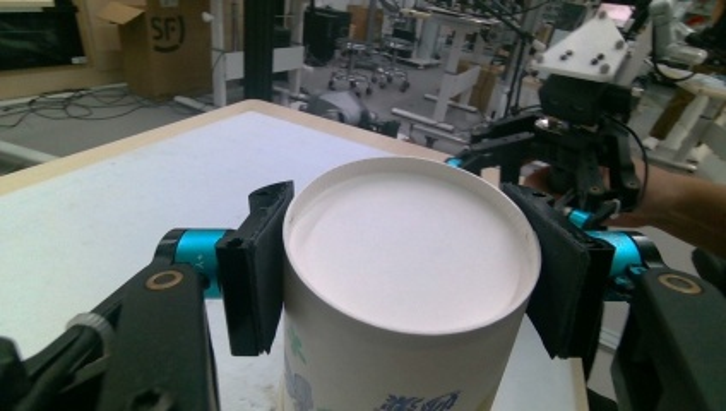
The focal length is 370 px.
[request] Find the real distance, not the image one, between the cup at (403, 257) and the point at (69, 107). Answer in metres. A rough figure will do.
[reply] 2.69 metres
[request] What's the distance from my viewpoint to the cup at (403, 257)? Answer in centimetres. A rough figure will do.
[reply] 9 centimetres
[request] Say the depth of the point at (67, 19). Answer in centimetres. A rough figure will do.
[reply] 222 centimetres
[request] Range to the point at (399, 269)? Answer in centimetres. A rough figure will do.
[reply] 8 centimetres
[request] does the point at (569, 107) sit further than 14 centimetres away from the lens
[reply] yes
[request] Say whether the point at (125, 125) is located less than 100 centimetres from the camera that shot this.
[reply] no
